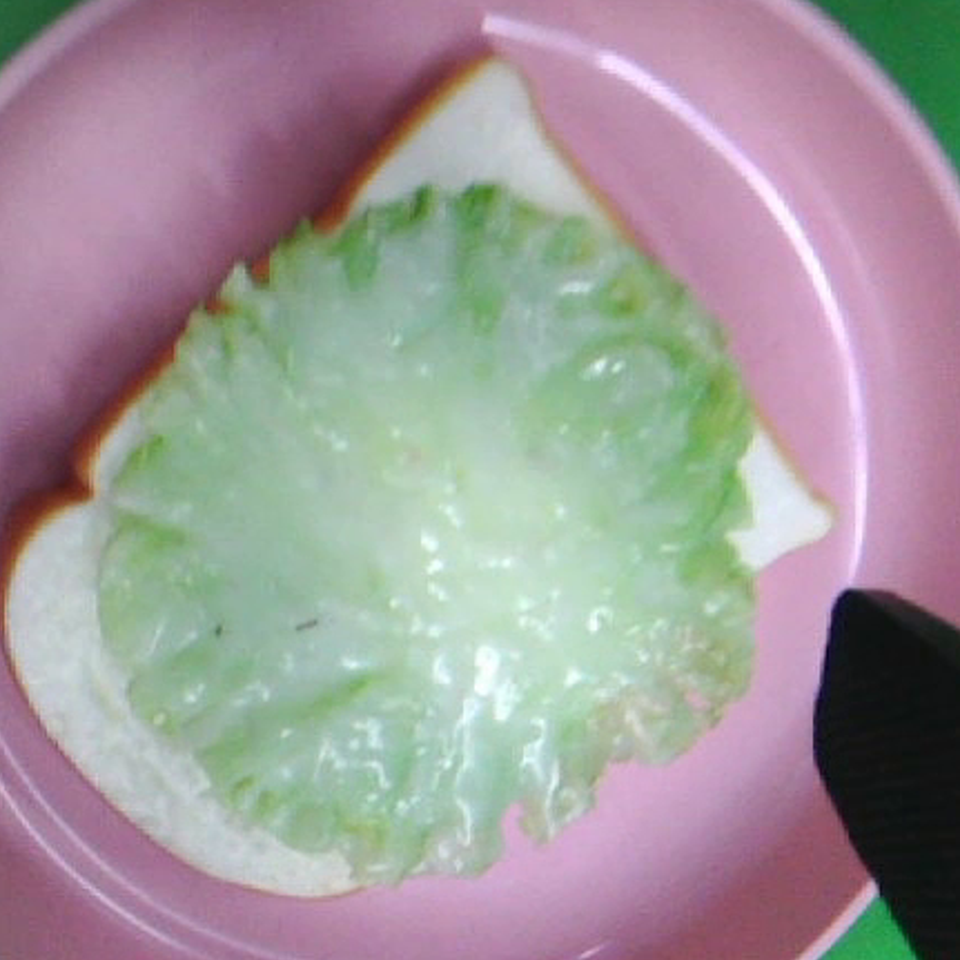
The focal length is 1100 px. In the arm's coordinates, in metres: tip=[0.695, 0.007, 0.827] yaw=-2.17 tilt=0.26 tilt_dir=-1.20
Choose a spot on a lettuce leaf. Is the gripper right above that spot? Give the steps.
Lettuce leaf: pixel (430, 566)
Going straight down, the gripper lands at: (314, 514)
Gap right in the picture ~ 0.020 m
Gap up in the picture ~ -0.010 m
Picture right, in the arm's axes = (cos(yaw), sin(yaw)) = (cos(-2.17), sin(-2.17)) = (-0.564, -0.826)
Picture up, in the arm's axes = (-sin(yaw), cos(yaw)) = (0.826, -0.564)
Move = gap right * picture right + gap up * picture up = 0.020 * (-0.564, -0.826) + (-0.010) * (0.826, -0.564) = (-0.020, -0.011) m
Target = tip + move = (0.695, 0.007) + (-0.020, -0.011) = (0.675, -0.004) m
Distance to move = sqrt((-0.020)**2 + (-0.011)**2) = 0.023 m
Lined up (within 0.02 m)? 0.023 >= 0.02, so no
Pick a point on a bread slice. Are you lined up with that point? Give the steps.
Bread slice: pixel (497, 121)
Going straight down, the gripper lands at: (314, 514)
Gap right in the picture ~ 0.031 m
Gap up in the picture ~ 0.066 m
Picture right, in the arm's axes = (cos(yaw), sin(yaw)) = (cos(-2.17), sin(-2.17)) = (-0.564, -0.826)
Picture up, in the arm's axes = (-sin(yaw), cos(yaw)) = (0.826, -0.564)
Move = gap right * picture right + gap up * picture up = 0.031 * (-0.564, -0.826) + 0.066 * (0.826, -0.564) = (0.037, -0.063) m
Target = tip + move = (0.695, 0.007) + (0.037, -0.063) = (0.732, -0.056) m
Distance to move = sqrt(0.037**2 + (-0.063)**2) = 0.073 m
Lined up (within 0.02 m)? 0.073 >= 0.02, so no
